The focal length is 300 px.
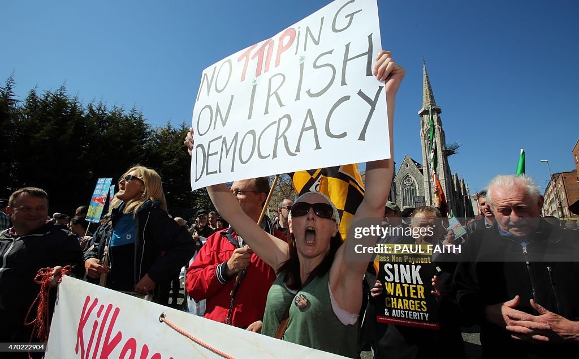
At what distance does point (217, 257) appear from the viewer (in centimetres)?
230

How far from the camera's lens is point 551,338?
1612mm

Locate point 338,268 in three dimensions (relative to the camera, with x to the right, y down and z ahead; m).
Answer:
(0.25, 0.46, 1.57)

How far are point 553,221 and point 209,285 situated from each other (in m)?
2.62

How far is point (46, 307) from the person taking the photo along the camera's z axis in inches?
101

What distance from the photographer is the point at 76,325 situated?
6.87 feet

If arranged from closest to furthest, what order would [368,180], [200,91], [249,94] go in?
1. [368,180]
2. [249,94]
3. [200,91]

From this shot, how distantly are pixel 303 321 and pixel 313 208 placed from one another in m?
0.60

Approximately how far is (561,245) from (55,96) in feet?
82.3

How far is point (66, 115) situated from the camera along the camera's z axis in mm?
19531

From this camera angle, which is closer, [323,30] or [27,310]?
[323,30]

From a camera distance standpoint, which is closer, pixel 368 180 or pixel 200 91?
pixel 368 180

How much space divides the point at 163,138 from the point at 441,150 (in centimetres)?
5917

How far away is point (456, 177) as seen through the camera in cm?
7831

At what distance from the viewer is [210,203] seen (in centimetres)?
2806

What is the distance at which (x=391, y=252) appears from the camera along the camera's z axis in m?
2.91

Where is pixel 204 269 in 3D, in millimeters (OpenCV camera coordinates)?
(-612, 653, 2188)

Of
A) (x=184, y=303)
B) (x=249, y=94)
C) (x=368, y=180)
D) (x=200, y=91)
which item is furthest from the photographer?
(x=184, y=303)

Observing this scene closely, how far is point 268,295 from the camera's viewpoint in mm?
1690

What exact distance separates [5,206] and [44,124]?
14.7 metres

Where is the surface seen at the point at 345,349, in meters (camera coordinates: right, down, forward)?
(0.28, 0.84, 1.49)

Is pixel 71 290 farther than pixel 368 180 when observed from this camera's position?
Yes

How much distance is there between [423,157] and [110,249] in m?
62.9
